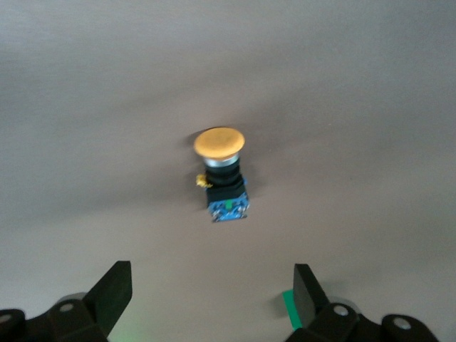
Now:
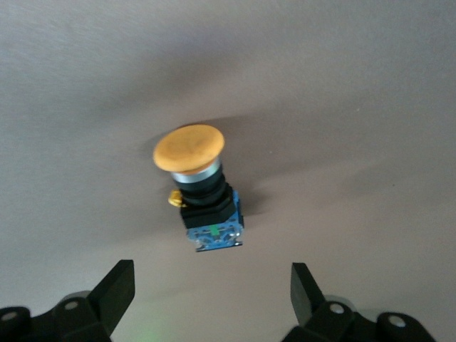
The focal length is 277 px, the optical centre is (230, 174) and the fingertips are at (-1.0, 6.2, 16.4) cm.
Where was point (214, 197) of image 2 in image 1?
[232, 178]
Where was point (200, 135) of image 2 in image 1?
[228, 134]
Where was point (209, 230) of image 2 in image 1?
[225, 204]
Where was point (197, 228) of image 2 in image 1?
[216, 202]
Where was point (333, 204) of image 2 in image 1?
[313, 189]
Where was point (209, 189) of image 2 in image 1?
[230, 172]
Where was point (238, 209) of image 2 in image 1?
[246, 189]
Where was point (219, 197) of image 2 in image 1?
[236, 179]
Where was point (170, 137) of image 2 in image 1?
[205, 134]
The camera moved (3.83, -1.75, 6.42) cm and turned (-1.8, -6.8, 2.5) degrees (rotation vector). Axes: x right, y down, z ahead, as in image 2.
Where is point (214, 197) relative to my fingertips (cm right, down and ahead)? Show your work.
In image 1: (232, 178)
Lens distortion: small
Corrected for the turn = (232, 178) rotated by (1.8, 6.8, -2.5) degrees = (265, 168)
Shift in x = 265 − 214 = 51 px
Pixels from centre = 265 − 230 = 35 px
Depth = (focal length × move right − pixels from centre × move ahead) / shift = (277 × 3.83 − 35 × 6.42) / 51 = (1060.91 − 224.7) / 51 = 836.21 / 51 = 16.4 cm
Right of the camera = (x − centre x) × depth / focal length = (214 − 230) × 16.4 / 277 = -0.9 cm
Down from the camera = (y − centre y) × depth / focal length = (197 − 174) × 16.4 / 277 = 1.4 cm
From the fingertips = (right, down, depth) − fingertips = (-0.9, 1.4, 16.4) − (-1.0, 6.2, 16.4) = (0.1, -4.8, 0.0) cm
Would the fingertips close on that exact spot? no
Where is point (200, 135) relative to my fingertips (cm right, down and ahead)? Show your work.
In image 1: (228, 134)
Lens distortion: small
Corrected for the turn = (228, 134) rotated by (1.8, 6.8, -2.5) degrees = (259, 124)
Shift in x = 259 − 200 = 59 px
Pixels from centre = 259 − 230 = 29 px
Depth = (focal length × move right − pixels from centre × move ahead) / shift = (277 × 3.83 − 29 × 6.42) / 59 = (1060.91 − 186.18) / 59 = 874.73 / 59 = 14.8 cm
Right of the camera = (x − centre x) × depth / focal length = (200 − 230) × 14.8 / 277 = -1.6 cm
Down from the camera = (y − centre y) × depth / focal length = (135 − 174) × 14.8 / 277 = -2.1 cm
From the fingertips = (right, down, depth) − fingertips = (-1.6, -2.1, 14.8) − (-1.0, 6.2, 16.4) = (-0.6, -8.3, -1.6) cm
Would the fingertips close on that exact spot? no
